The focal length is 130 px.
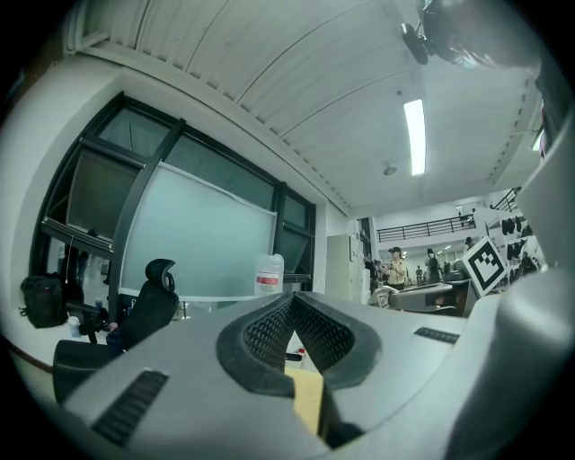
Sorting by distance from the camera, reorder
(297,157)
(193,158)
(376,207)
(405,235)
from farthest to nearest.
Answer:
(405,235) → (376,207) → (297,157) → (193,158)

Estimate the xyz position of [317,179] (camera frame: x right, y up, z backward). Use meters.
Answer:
(0.508, 0.888, -2.305)

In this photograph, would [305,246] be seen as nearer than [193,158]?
No

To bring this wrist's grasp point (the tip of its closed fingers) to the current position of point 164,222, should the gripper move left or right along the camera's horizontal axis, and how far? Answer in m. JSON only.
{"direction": "left", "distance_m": 1.140}

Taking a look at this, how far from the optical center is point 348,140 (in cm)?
154.8

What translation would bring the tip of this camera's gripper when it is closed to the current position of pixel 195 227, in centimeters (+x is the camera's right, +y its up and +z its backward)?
(-94.2, 6.7, -109.4)

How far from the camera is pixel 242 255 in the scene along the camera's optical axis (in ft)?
5.116

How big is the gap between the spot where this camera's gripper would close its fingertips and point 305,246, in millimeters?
2479

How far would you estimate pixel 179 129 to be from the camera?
3.351 ft

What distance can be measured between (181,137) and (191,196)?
78.3 centimetres

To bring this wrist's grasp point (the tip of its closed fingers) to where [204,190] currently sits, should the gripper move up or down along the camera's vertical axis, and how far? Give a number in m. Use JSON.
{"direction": "up", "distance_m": 0.467}

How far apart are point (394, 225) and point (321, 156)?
6.789 meters

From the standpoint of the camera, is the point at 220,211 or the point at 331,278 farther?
the point at 331,278

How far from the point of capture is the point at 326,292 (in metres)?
2.097

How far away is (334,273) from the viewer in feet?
6.896

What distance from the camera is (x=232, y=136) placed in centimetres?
132.7

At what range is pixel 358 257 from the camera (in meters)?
2.316

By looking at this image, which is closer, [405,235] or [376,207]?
[376,207]

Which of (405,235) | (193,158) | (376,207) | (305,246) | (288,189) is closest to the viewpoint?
(193,158)

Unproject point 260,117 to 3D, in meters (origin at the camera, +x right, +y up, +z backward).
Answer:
(-0.349, 1.356, -1.354)

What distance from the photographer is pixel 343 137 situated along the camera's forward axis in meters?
1.525

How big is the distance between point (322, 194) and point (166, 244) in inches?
95.93

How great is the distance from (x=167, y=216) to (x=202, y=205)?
0.371 metres

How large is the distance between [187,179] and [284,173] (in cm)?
129.8

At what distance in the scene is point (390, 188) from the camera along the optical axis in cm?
230.7

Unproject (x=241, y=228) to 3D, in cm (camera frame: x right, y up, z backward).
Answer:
(-57.8, 0.6, -159.5)

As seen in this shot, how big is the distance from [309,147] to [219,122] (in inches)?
47.50
